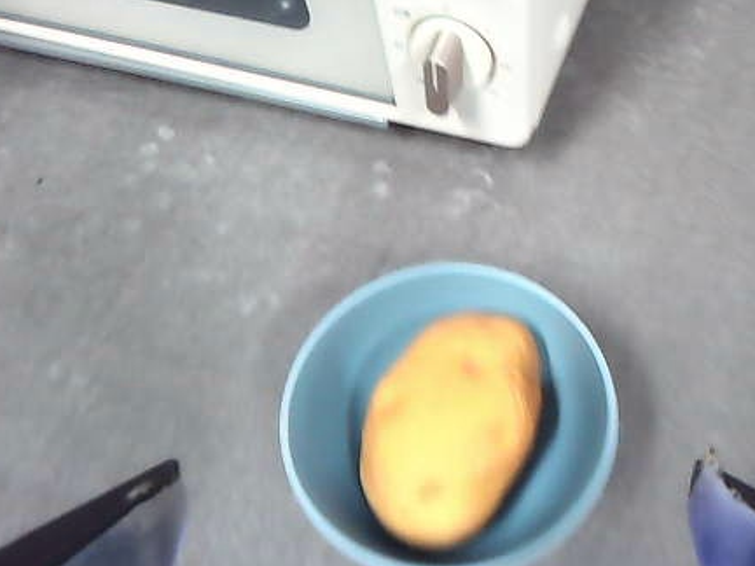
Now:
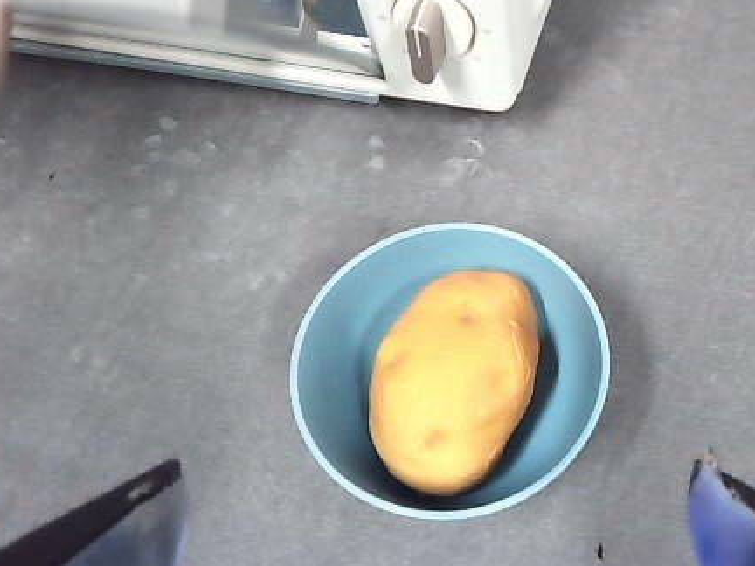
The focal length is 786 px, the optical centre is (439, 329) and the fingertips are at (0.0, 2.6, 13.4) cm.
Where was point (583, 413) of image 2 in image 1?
[583, 471]
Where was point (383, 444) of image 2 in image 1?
[374, 493]
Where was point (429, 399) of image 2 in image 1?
[425, 449]
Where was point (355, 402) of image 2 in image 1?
[346, 445]
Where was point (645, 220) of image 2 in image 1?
[655, 268]
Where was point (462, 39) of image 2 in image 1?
[480, 72]
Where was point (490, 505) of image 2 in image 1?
[481, 562]
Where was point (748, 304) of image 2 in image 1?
out of view
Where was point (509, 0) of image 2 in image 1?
[532, 38]
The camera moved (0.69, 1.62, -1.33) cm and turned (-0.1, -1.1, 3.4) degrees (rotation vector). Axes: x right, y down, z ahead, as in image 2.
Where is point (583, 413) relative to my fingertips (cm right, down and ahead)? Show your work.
Same point in image 1: (583, 471)
Lens distortion: small
With the camera's turn undone = (583, 471) rotated by (0.1, 1.1, -3.4) degrees = (607, 461)
Shift in y = 461 − 413 = 48 px
Pixels from centre = 461 − 329 = 132 px
Depth = (focal length × move down − pixels from centre × move ahead) / shift = (786 × 1.62 − 132 × (-1.33)) / 48 = (1273.32 − (-175.56)) / 48 = 1448.88 / 48 = 30.2 cm
Right of the camera = (x − centre x) × depth / focal length = (583 − 439) × 30.2 / 786 = 5.5 cm
Down from the camera = (y − centre y) × depth / focal length = (413 − 329) × 30.2 / 786 = 3.2 cm
Offset = (right, down, depth) − fingertips = (5.5, 3.2, 30.2) − (0.0, 2.6, 13.4) = (5.5, 0.6, 16.8) cm
Is that point where the fingertips would close? no
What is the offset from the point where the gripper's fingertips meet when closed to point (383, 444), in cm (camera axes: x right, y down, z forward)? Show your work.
Same point in image 1: (374, 493)
Lens distortion: small
With the camera's turn undone = (374, 493) rotated by (0.1, 1.1, -3.4) degrees = (399, 494)
Shift in y = 494 − 444 = 50 px
Pixels from centre = 494 − 329 = 165 px
Depth = (focal length × move down − pixels from centre × move ahead) / shift = (786 × 1.62 − 165 × (-1.33)) / 50 = (1273.32 − (-219.45)) / 50 = 1492.77 / 50 = 29.9 cm
Right of the camera = (x − centre x) × depth / focal length = (383 − 439) × 29.9 / 786 = -2.1 cm
Down from the camera = (y − centre y) × depth / focal length = (444 − 329) × 29.9 / 786 = 4.4 cm
Offset = (right, down, depth) − fingertips = (-2.1, 4.4, 29.9) − (0.0, 2.6, 13.4) = (-2.1, 1.8, 16.5) cm
Is that point where the fingertips would close? no
